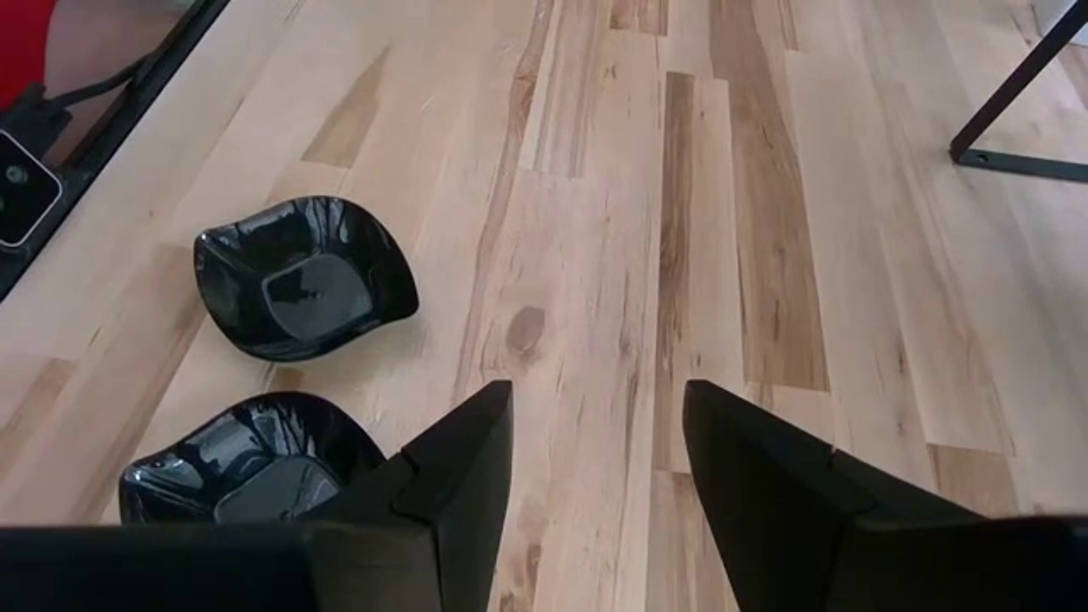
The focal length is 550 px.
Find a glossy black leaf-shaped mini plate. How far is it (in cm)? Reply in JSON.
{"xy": [303, 274], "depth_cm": 27.7}
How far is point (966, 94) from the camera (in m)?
0.401
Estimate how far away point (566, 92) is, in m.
0.369
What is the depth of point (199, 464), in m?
0.213
